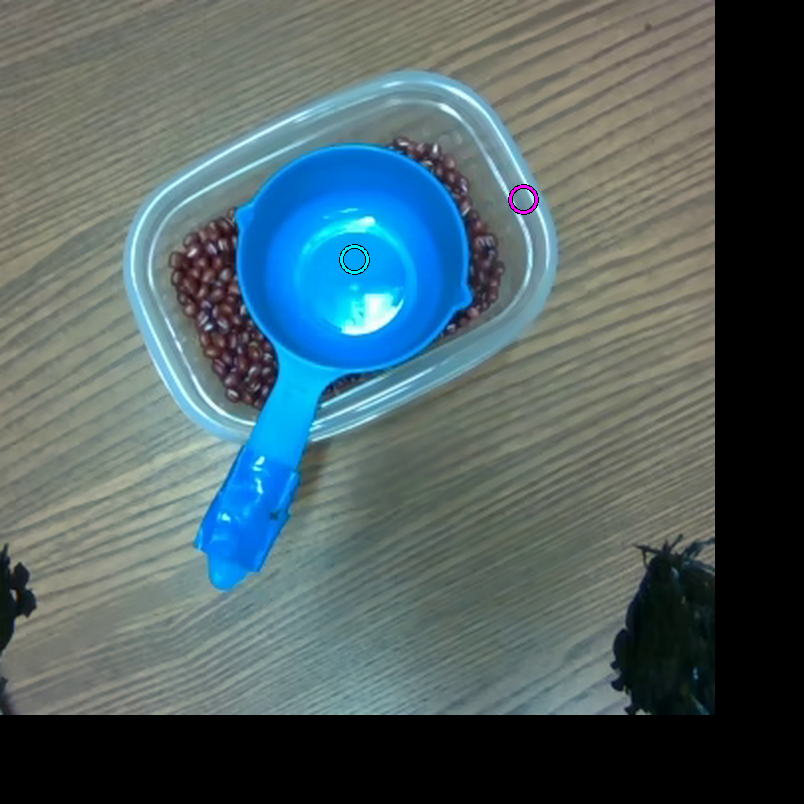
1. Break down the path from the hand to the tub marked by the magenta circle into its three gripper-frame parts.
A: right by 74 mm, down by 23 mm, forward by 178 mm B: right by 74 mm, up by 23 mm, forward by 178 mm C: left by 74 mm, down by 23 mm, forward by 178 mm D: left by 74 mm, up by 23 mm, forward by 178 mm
B: right by 74 mm, up by 23 mm, forward by 178 mm
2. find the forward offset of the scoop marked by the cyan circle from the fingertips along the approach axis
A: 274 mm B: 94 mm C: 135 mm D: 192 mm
D: 192 mm
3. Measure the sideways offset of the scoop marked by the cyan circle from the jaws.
right by 10 mm
